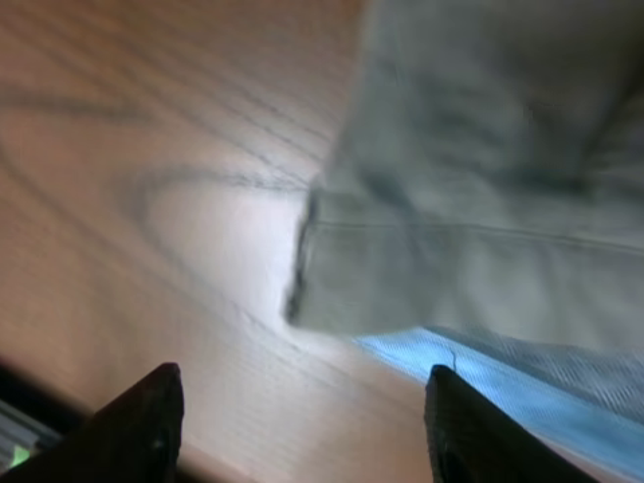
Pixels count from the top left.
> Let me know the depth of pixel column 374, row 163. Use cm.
17.3 cm
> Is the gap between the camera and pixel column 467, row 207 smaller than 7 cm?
No
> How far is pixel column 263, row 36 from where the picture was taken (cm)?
16.6 cm
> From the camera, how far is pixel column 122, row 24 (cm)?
17.7 cm
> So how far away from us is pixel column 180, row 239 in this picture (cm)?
20.9 cm
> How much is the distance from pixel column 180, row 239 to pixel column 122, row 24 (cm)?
9.6 cm
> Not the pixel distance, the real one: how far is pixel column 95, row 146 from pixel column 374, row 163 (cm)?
13.2 cm
